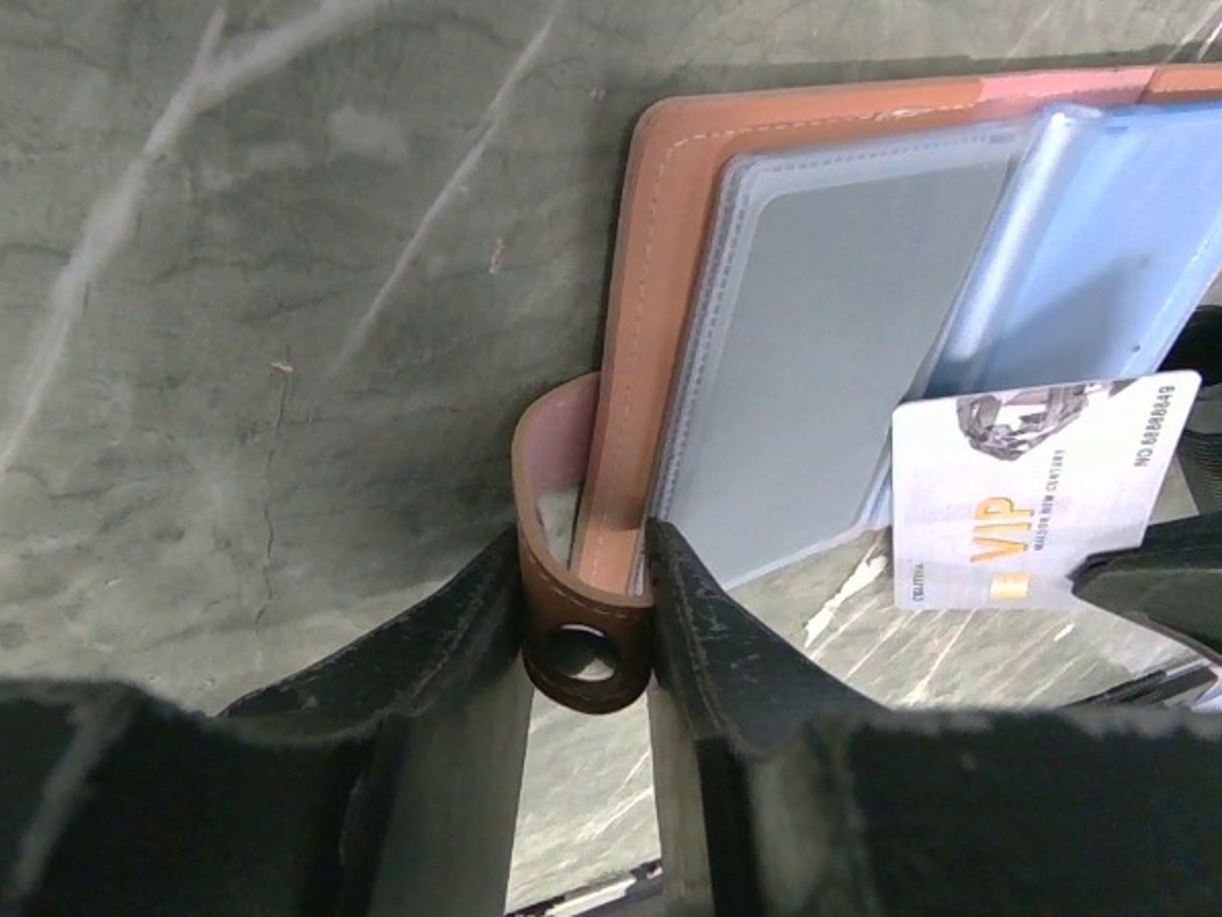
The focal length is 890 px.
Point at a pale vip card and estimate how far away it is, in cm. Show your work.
Pixel: (1032, 465)
Edges: (894, 493), (1160, 488)
Span in pixels = √((1160 - 894)² + (493 - 488)²) = 266 px
True span ≈ 5.6 cm
Depth = focal length × true span / span in pixels = 890 × 5.6 / 266 = 18.7 cm
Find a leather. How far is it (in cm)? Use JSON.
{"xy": [701, 129], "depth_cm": 11.0}
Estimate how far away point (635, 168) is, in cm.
11.0
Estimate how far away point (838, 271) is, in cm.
13.1
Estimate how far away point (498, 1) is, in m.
0.093
